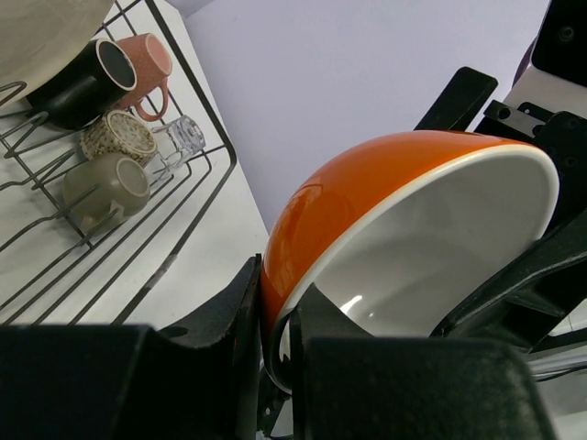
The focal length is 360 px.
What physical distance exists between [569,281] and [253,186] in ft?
2.41

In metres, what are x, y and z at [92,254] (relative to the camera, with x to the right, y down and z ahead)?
(-0.200, 0.032, 0.356)

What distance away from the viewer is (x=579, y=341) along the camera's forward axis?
436 mm

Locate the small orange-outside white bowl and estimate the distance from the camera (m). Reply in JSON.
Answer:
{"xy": [367, 183], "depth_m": 0.092}

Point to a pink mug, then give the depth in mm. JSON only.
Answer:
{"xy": [148, 64], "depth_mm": 382}

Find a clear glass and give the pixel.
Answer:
(184,137)

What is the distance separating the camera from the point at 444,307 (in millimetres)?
164

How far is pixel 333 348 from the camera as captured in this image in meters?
0.03

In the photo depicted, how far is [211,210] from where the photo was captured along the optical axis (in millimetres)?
617

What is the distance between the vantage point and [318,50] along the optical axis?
30.05 inches

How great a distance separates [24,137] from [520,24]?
31.78 inches

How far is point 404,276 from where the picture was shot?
16.8 cm

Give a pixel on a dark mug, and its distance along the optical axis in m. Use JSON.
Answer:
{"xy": [78, 92], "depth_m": 0.316}

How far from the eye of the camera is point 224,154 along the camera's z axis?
74.5 centimetres

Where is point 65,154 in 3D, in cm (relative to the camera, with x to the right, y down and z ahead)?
(-21.4, -6.4, 33.6)

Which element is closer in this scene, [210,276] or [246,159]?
[210,276]

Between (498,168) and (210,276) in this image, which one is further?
(210,276)

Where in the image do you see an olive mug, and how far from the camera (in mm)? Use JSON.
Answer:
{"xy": [105, 188], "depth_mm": 316}

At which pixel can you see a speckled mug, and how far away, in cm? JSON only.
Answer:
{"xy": [120, 137], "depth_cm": 36.4}

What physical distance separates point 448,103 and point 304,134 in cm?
63.0

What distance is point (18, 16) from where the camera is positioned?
8.52 inches

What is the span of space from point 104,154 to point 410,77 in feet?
2.03

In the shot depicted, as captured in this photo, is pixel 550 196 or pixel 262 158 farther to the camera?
pixel 262 158
